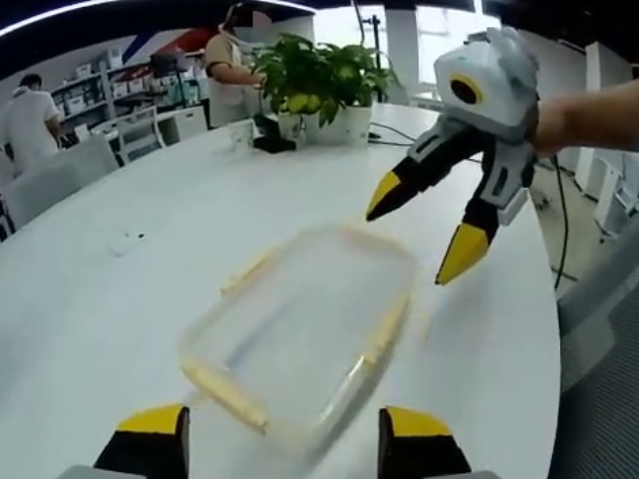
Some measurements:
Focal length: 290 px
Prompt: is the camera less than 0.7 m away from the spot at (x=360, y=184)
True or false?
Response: True.

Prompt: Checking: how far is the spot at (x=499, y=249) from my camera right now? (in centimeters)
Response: 35.3 cm.

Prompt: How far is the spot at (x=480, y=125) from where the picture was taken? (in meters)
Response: 0.193 m.

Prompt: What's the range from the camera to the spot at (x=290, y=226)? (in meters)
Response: 0.399 m.

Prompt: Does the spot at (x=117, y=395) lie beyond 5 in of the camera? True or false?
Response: True.

